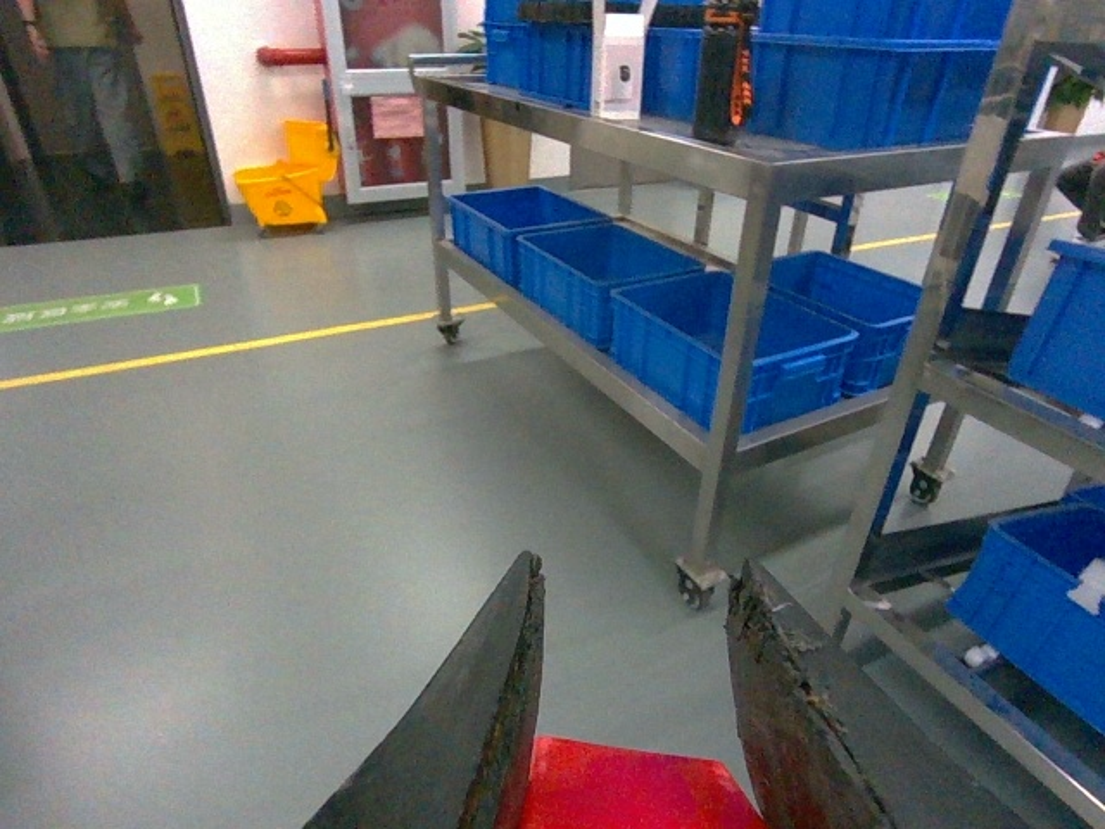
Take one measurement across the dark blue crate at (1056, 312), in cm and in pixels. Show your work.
Real span ≈ 19.0 cm
Opposite edges: (1056, 240), (1056, 398)
Span in the image = 398 − 240 = 158 px
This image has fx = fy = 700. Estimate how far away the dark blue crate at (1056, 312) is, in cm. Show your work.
Distance from the camera = focal length × real span / span in the image = 700 × 19.0 / 158 = 84.2 cm
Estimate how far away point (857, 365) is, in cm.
143.3
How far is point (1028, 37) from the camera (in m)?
0.756
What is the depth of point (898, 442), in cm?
99.3
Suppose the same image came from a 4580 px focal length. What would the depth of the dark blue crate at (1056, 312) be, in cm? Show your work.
Distance from the camera = focal length × real span / span in the image = 4580 × 19.0 / 158 = 550.8 cm
